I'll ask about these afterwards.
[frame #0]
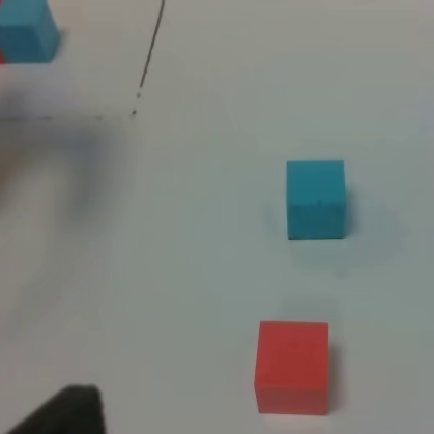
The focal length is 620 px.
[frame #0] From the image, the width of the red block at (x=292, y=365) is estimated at 4 centimeters.
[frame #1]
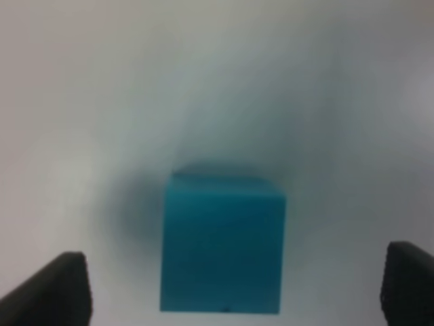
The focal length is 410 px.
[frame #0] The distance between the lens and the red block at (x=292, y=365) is 32 centimeters.
